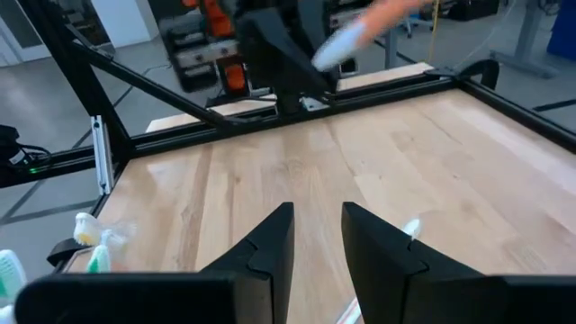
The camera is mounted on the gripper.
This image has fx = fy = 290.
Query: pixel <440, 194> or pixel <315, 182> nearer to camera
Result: Pixel <440, 194>
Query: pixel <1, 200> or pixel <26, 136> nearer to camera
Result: Pixel <1, 200>
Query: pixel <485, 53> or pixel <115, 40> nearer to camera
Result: Pixel <485, 53>
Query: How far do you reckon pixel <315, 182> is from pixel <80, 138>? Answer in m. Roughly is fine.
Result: 3.0 m
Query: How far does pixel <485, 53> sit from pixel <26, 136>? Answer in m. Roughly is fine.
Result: 4.6 m
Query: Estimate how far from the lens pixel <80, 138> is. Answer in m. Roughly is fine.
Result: 2.7 m
